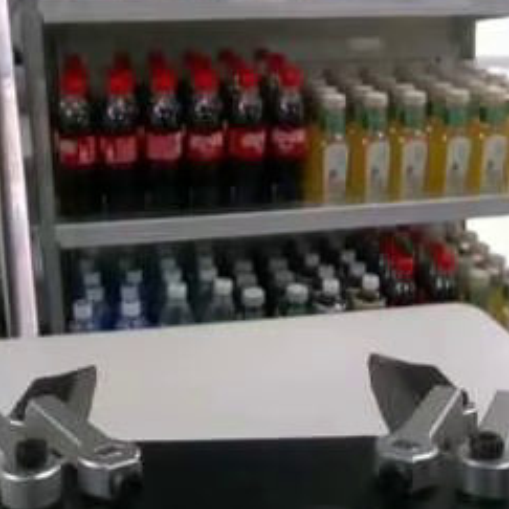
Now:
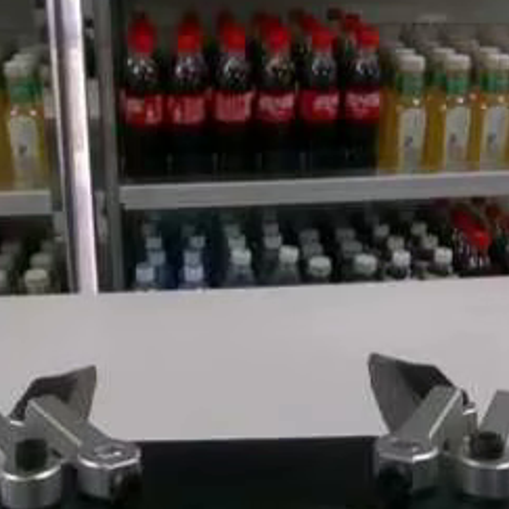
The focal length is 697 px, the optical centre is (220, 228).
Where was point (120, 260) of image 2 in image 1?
[58, 297]
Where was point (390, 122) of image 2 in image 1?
[315, 157]
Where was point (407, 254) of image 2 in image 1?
[337, 282]
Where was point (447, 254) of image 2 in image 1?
[374, 281]
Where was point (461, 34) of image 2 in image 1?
[379, 72]
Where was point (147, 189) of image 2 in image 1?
[83, 227]
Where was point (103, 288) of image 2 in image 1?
[42, 325]
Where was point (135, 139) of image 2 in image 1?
[69, 179]
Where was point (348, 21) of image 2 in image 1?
[274, 61]
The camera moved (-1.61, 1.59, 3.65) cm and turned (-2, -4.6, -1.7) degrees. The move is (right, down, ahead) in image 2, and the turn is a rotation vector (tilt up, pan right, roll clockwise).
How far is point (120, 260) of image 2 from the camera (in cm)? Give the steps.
Match in image 1: (58, 297)
Lens distortion: small
With the camera's turn undone = (58, 297) rotated by (2, 4.6, 1.7) degrees = (115, 268)
Parallax in y = 268 - 260 = 8 px, too small to triangulate
Depth by eye ~ 113.1 cm
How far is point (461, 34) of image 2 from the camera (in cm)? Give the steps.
Match in image 1: (379, 72)
Lens distortion: small
With the camera's turn undone = (379, 72) rotated by (2, 4.6, 1.7) degrees = (446, 48)
Parallax in x = 446 - 461 = -15 px
Pixels from centre = 446 - 220 = 226 px
Depth = (focal length * move right - pixels from centre * move ahead) / parallax = (697 * (-1.61) - 226 * 3.65) / (-15) = (-1122.17 - 824.9) / (-15) = -1947.07 / (-15) = 129.8 cm
